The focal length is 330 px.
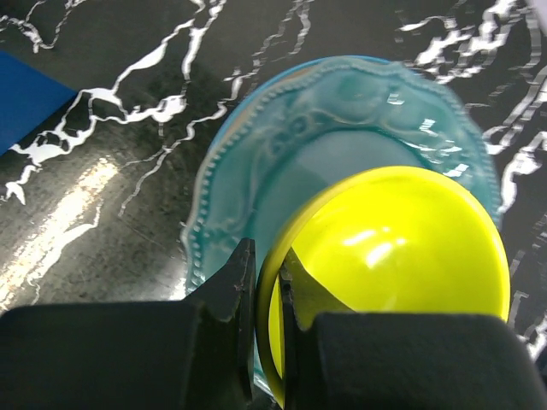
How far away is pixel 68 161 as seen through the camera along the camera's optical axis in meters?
0.185

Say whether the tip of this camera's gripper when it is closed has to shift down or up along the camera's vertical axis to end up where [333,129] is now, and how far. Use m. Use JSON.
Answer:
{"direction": "up", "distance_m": 0.064}

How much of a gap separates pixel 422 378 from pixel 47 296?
223 millimetres

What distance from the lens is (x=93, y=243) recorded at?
19.6 centimetres

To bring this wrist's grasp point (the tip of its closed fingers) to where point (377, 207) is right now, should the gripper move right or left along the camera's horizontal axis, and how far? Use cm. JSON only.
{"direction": "right", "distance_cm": 4.7}

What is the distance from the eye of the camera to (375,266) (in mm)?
161

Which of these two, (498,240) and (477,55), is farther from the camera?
(477,55)

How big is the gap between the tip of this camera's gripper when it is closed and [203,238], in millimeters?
38

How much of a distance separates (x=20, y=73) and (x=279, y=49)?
0.136 meters

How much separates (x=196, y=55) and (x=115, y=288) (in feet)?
0.486

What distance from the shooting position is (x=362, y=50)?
22.1 cm

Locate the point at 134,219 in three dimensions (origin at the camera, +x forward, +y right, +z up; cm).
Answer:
(20.0, -8.4, -0.7)

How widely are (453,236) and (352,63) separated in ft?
0.326

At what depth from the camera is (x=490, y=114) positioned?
257mm

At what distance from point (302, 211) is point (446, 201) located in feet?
0.211

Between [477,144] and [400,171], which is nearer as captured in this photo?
[400,171]

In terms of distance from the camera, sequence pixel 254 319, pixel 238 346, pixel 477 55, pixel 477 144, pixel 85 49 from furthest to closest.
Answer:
pixel 477 55, pixel 477 144, pixel 85 49, pixel 254 319, pixel 238 346

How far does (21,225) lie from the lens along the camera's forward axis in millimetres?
184

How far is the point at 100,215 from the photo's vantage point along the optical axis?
0.194 meters

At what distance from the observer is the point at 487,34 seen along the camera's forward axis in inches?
9.63

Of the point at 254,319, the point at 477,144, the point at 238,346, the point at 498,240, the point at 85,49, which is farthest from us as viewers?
the point at 477,144

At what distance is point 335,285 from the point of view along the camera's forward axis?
0.520ft

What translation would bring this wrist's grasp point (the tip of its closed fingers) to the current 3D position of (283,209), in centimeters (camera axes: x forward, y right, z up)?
(4.2, 0.7, 1.8)

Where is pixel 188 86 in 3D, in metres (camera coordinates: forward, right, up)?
(0.196, -0.051, 0.072)

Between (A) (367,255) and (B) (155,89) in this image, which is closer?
(A) (367,255)

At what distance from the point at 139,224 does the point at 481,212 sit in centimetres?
17.9

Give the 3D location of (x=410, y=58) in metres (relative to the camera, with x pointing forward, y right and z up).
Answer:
(0.231, 0.095, 0.105)
